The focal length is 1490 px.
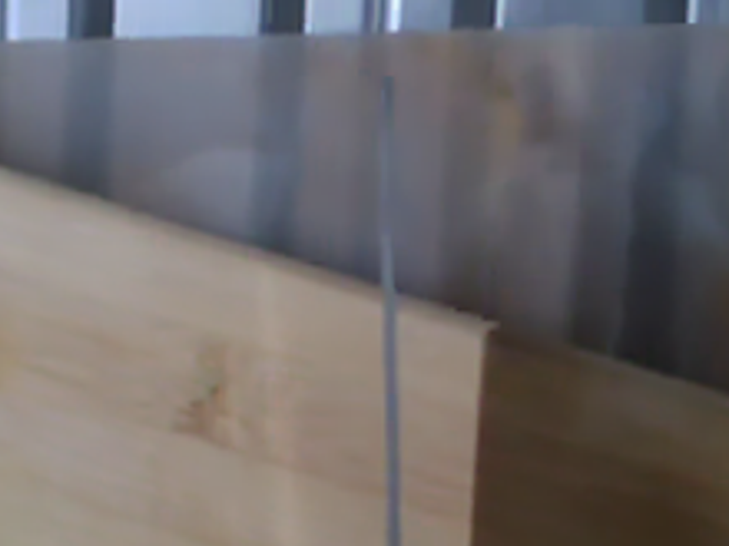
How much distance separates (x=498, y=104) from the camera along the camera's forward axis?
30.6cm

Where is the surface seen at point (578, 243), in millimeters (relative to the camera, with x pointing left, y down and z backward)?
(-43, -6, -303)

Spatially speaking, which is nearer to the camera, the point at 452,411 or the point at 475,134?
the point at 452,411

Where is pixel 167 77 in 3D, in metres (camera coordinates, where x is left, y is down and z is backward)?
(0.041, -0.040, -0.314)

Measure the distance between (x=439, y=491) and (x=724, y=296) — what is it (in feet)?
0.242

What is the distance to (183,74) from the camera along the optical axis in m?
0.314

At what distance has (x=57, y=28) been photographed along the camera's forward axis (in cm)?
31.7

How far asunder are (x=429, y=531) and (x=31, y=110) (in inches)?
4.81

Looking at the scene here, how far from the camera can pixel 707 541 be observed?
281 millimetres

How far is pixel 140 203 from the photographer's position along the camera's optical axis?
31.3 centimetres

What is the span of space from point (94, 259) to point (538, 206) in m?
0.090

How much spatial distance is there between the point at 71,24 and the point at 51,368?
0.262ft

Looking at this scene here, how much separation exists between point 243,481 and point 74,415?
0.033 metres

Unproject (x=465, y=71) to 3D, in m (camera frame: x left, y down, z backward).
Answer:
(-0.021, -0.041, -0.307)

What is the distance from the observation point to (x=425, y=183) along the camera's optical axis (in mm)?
307

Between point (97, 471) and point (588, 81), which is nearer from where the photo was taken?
point (97, 471)

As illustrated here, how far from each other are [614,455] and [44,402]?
0.353ft

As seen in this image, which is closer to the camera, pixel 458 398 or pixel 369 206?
pixel 458 398

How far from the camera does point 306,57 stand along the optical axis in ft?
1.021

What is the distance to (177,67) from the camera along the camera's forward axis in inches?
12.35

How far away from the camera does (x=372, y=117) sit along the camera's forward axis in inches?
12.15
